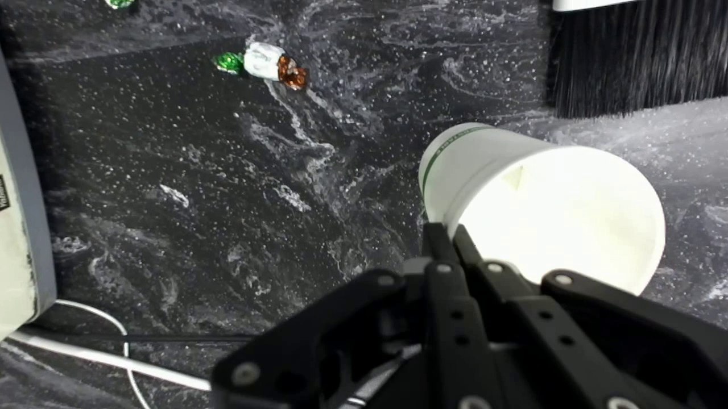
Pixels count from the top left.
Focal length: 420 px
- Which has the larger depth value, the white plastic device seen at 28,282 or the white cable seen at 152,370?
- Probably the white cable.
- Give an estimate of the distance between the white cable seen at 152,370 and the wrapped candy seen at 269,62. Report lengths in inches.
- Around 11.7 in.
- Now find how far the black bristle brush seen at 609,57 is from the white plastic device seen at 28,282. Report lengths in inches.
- The distance is about 16.8 in.
